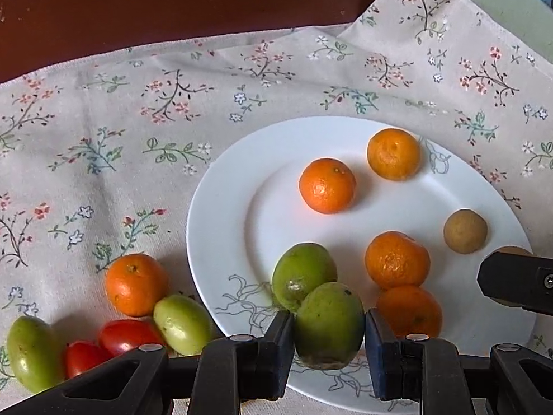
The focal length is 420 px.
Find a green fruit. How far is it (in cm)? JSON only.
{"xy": [330, 313], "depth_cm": 14.2}
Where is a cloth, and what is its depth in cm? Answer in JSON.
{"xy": [17, 190], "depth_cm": 20.7}
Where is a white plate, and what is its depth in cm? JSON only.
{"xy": [249, 213], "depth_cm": 23.0}
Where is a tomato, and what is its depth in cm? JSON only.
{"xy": [119, 336], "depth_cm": 15.9}
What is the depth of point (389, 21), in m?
0.375
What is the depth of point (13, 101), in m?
0.247
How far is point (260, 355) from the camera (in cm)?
10.7
